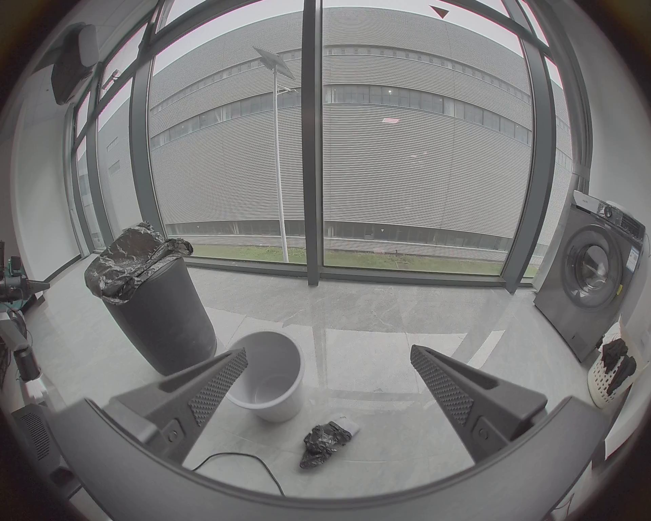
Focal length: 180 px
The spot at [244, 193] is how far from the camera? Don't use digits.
Ninety-six centimetres
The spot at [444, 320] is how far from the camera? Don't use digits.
Seventy-three centimetres
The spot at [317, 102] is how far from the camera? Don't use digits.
Sixty-six centimetres
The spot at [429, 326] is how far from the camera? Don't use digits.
Seventy-one centimetres
